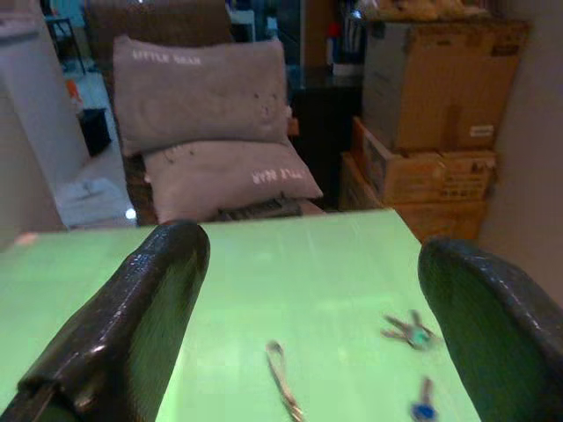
camera-to-spot at (383,108) distance: 1.054 meters
the spot at (490,210) observed depth: 1.050 meters
grey pillows pixel: (207,133)
